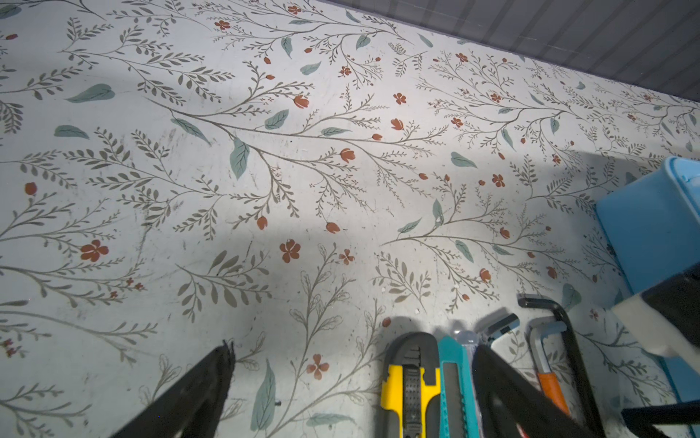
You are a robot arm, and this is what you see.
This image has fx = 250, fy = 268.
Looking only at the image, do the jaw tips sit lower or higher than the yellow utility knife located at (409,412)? Higher.
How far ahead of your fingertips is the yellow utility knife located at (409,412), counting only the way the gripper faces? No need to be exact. 26 millimeters.
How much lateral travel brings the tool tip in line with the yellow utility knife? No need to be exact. Right: 38 millimeters.
